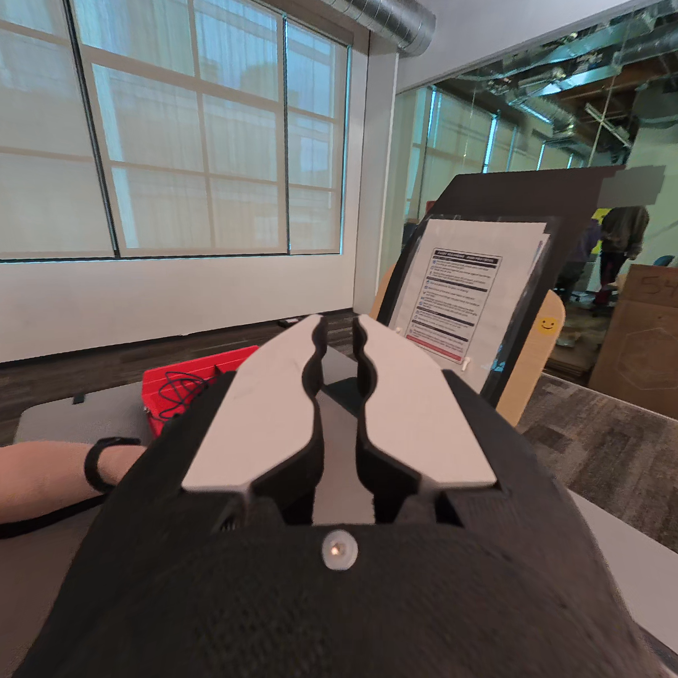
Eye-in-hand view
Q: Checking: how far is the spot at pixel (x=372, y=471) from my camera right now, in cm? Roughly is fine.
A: Roughly 7 cm from the viewpoint.
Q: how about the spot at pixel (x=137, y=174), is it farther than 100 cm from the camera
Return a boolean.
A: True
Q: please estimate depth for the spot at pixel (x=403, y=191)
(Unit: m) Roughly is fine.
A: I'd estimate 3.57 m.
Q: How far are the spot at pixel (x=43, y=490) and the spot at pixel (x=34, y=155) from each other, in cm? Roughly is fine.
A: Roughly 280 cm.
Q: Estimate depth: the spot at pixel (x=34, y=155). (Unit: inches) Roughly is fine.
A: I'd say 83 in.
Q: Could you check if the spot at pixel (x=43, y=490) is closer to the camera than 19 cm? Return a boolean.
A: False
